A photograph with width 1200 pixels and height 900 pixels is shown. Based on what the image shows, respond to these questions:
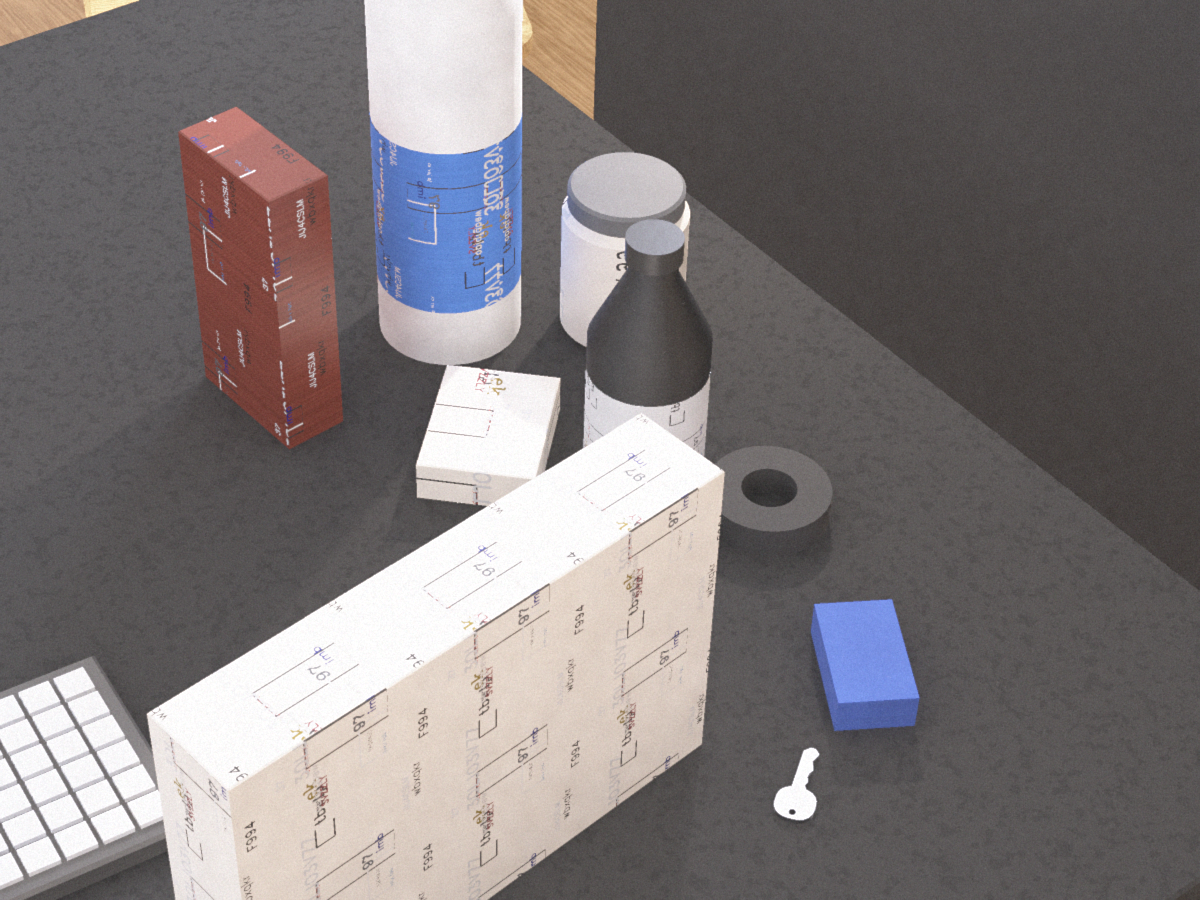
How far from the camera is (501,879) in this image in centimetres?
112.2

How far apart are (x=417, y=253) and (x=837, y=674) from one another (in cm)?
36.3

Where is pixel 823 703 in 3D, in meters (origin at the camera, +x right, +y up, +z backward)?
(0.117, -0.133, -1.224)

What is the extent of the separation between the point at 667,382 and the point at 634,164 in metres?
0.248

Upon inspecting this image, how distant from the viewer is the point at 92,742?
1.169 meters

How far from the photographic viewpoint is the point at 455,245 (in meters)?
1.362

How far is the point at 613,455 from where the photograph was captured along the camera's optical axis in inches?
42.45

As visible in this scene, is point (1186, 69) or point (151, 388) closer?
point (151, 388)

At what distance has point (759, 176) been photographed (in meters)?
1.938

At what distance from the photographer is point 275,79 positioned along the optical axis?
165.1 cm

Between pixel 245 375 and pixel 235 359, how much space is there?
11 millimetres

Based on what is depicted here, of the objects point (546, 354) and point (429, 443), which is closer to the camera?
point (429, 443)

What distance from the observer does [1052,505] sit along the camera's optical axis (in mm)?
1342

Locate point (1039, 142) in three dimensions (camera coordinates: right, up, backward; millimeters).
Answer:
(309, 216, -1640)

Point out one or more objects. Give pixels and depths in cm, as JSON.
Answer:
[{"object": "block", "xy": [864, 665], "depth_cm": 121.6}, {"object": "key", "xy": [798, 793], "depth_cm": 117.4}]

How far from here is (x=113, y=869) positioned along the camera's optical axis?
3.688 ft

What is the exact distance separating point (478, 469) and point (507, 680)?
0.297m

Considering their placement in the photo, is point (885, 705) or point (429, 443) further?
point (429, 443)
